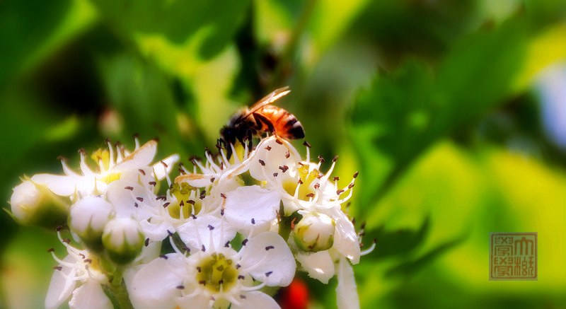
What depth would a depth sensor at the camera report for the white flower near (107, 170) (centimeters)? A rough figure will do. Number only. 18
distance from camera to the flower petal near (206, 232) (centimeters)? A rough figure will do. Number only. 17
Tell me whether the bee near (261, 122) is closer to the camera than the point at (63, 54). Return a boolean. true
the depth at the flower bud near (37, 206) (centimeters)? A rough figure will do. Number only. 17
